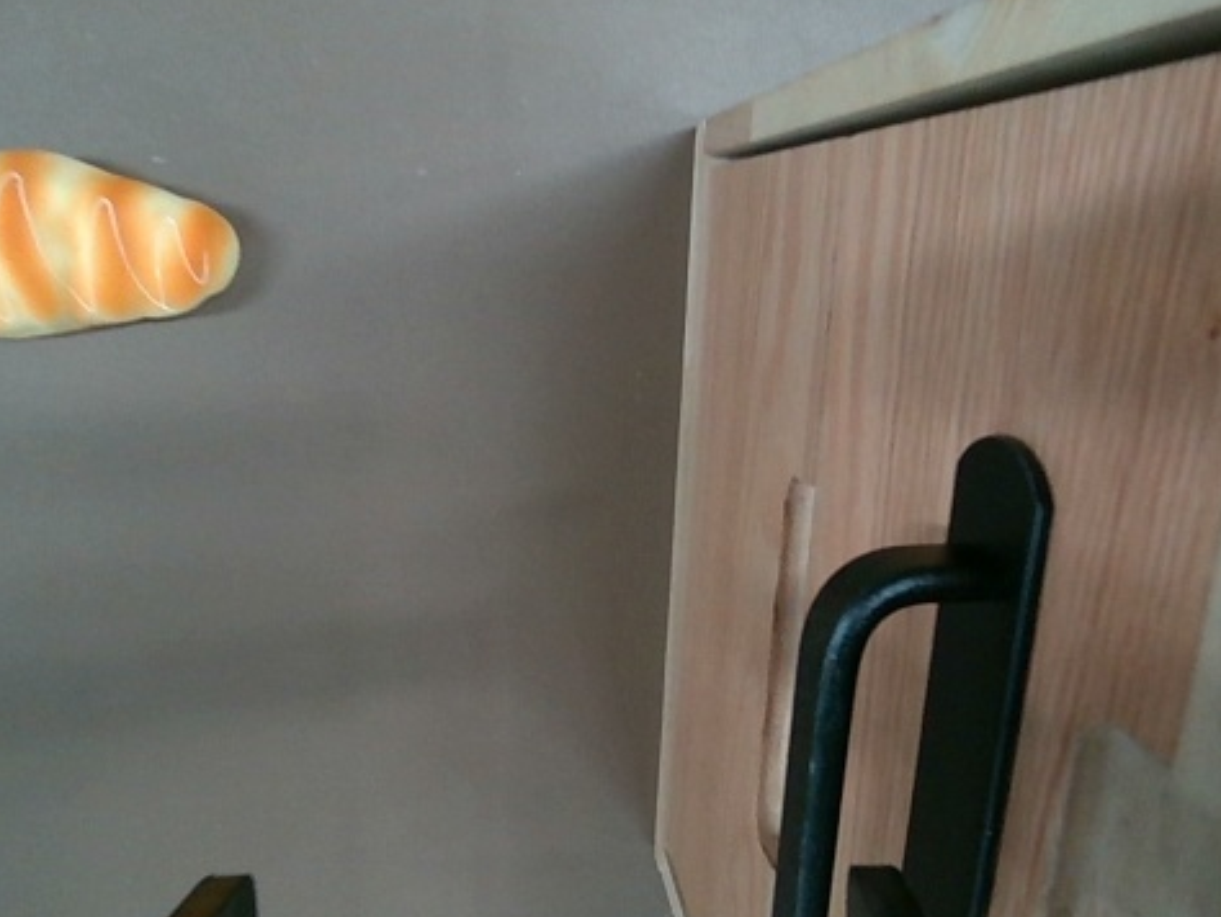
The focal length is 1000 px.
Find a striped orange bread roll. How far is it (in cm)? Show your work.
Position in the image: (29, 243)
Opposite edges: (28, 150), (28, 336)
Size in the image = 336 - 150 = 186 px
Real size: about 6.4 cm
Distance from the camera = focal length * real size / size in the image = 1000 * 6.4 / 186 = 34.4 cm
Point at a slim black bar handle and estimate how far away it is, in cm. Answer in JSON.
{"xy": [820, 789], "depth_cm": 19.0}
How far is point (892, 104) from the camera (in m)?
0.216
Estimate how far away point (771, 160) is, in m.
0.312
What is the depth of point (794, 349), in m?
0.291
